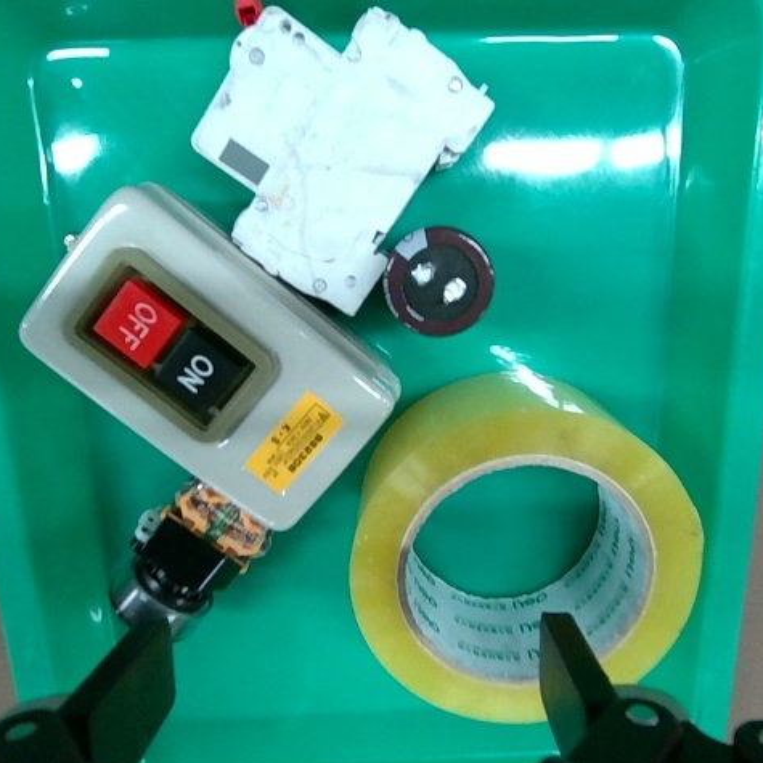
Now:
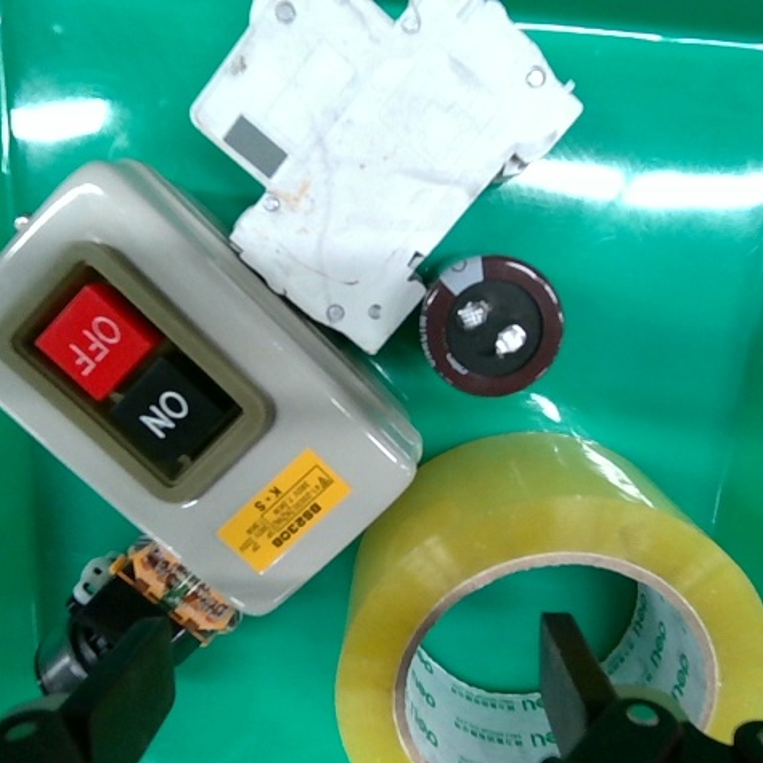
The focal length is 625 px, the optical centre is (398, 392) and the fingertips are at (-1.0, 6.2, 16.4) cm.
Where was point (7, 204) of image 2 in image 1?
[50, 229]
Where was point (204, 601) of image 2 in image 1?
[239, 531]
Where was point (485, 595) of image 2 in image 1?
[464, 503]
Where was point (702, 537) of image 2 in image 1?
[628, 434]
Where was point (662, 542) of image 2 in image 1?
[595, 440]
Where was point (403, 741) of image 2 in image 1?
[409, 624]
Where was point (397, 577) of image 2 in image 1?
[388, 489]
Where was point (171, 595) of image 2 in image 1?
[212, 528]
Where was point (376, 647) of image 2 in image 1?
[377, 548]
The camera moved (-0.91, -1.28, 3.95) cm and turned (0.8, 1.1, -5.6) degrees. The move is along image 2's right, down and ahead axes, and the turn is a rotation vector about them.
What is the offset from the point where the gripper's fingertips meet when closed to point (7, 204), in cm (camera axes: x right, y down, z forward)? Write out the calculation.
Match in image 1: (50, 229)
Lens distortion: small
Corrected for the turn = (50, 229) rotated by (-0.8, -1.1, 5.6) degrees = (53, 203)
Shift in x = 53 − 7 = 46 px
Pixels from centre = 53 − 398 = -345 px
Depth = (focal length × move right − pixels from centre × move ahead) / shift = (625 × (-0.91) − (-345) × 3.95) / 46 = (-568.75 − (-1362.75)) / 46 = 794 / 46 = 17.3 cm
Right of the camera = (x − centre x) × depth / focal length = (7 − 398) × 17.3 / 625 = -10.8 cm
Down from the camera = (y − centre y) × depth / focal length = (204 − 392) × 17.3 / 625 = -5.2 cm
Offset = (right, down, depth) − fingertips = (-10.8, -5.2, 17.3) − (-1.0, 6.2, 16.4) = (-9.8, -11.4, 0.9) cm
Would closing now pinch that exact spot? no
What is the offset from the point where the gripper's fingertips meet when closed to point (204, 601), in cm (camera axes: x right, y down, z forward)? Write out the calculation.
Match in image 1: (239, 531)
Lens distortion: small
Corrected for the turn = (239, 531) rotated by (-0.8, -1.1, 5.6) degrees = (212, 524)
Shift in y = 524 − 601 = -77 px
Pixels from centre = 524 − 392 = 132 px
Depth = (focal length × move down − pixels from centre × move ahead) / shift = (625 × (-1.28) − 132 × 3.95) / (-77) = (-800 − 521.4) / (-77) = -1321.4 / (-77) = 17.2 cm
Right of the camera = (x − centre x) × depth / focal length = (204 − 398) × 17.2 / 625 = -5.3 cm
Down from the camera = (y − centre y) × depth / focal length = (601 − 392) × 17.2 / 625 = 5.8 cm
Offset = (right, down, depth) − fingertips = (-5.3, 5.8, 17.2) − (-1.0, 6.2, 16.4) = (-4.3, -0.4, 0.8) cm
Would closing now pinch that exact spot? maybe
